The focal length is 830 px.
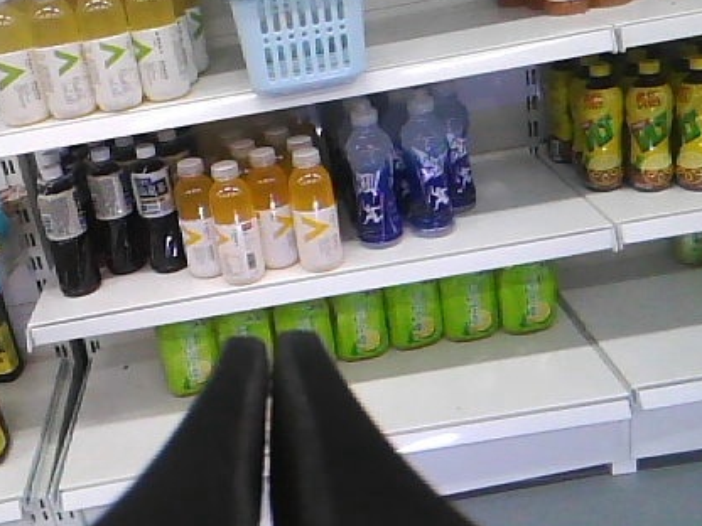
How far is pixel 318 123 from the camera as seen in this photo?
1340 millimetres

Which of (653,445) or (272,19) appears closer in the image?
(272,19)

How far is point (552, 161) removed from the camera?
152.3 cm

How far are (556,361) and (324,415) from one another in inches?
54.52

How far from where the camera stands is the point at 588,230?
4.208 feet

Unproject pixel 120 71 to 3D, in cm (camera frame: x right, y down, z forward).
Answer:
(-30.7, -25.5, 107.3)

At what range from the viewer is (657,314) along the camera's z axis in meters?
1.499

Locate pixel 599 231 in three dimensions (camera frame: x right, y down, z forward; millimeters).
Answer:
(365, -48, 1279)

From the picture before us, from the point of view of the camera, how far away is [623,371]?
1377 mm

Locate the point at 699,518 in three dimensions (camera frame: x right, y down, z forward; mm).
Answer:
(502, 367, 1318)

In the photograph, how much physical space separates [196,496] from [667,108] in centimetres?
134.4

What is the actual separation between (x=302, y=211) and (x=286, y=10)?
0.308 m

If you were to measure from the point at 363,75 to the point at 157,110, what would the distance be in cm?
28.3

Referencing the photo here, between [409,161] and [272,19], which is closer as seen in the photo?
[272,19]

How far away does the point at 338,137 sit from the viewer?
130.6cm

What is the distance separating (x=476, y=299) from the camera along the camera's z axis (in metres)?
1.471

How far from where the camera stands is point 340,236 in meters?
1.245

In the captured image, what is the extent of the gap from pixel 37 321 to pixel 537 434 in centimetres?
78.2

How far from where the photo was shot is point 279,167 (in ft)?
4.088

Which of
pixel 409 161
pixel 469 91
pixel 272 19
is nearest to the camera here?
pixel 272 19

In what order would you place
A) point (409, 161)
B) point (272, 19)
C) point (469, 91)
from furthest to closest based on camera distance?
point (469, 91) > point (409, 161) > point (272, 19)

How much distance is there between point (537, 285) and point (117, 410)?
74.8cm

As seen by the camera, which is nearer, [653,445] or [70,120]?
[70,120]
